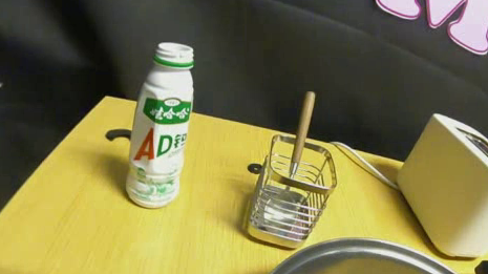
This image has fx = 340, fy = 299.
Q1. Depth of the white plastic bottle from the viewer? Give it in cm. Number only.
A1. 31.9

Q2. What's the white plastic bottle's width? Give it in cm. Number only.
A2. 5.5

